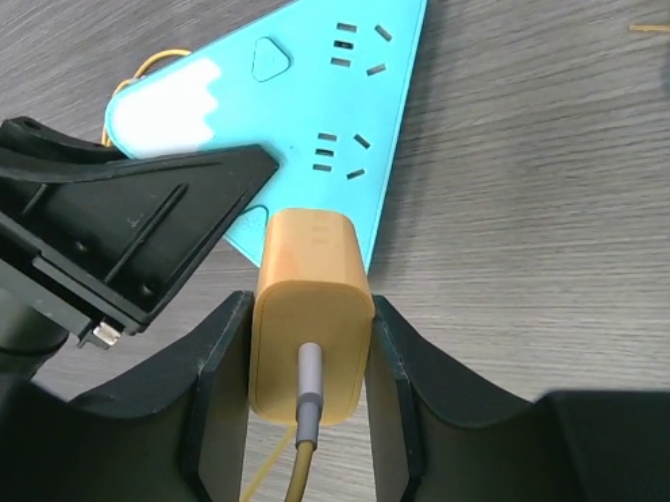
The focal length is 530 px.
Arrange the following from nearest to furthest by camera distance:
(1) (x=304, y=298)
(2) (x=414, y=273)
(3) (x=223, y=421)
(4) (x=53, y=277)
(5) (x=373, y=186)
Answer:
(3) (x=223, y=421) → (1) (x=304, y=298) → (4) (x=53, y=277) → (5) (x=373, y=186) → (2) (x=414, y=273)

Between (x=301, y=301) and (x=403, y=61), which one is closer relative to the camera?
(x=301, y=301)

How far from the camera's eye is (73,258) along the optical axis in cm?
19.2

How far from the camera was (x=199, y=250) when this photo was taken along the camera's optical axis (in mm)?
207

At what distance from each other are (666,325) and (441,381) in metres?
0.151

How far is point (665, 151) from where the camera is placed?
184 millimetres

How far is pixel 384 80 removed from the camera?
0.663 ft

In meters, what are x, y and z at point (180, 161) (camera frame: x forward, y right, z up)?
(0.197, -0.058, 0.034)

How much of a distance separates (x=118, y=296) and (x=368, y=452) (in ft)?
0.524

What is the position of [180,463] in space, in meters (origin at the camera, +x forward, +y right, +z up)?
(0.068, -0.020, -0.028)

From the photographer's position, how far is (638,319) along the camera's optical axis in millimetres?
199

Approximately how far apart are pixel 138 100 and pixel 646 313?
0.205 meters

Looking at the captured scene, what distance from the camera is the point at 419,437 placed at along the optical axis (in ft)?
0.240

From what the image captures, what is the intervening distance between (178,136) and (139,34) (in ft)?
0.525

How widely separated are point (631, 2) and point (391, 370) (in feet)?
0.537

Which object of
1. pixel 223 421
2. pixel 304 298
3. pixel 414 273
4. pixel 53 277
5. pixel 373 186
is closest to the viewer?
pixel 223 421

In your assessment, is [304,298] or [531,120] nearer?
[304,298]

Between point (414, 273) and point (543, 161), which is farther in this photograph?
point (414, 273)

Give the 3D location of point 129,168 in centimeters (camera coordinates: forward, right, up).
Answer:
(19.3, -7.7, 3.1)

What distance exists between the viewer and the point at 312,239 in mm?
135

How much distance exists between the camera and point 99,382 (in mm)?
423

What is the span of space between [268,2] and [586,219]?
7.16 inches

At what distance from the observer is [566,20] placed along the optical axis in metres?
0.192
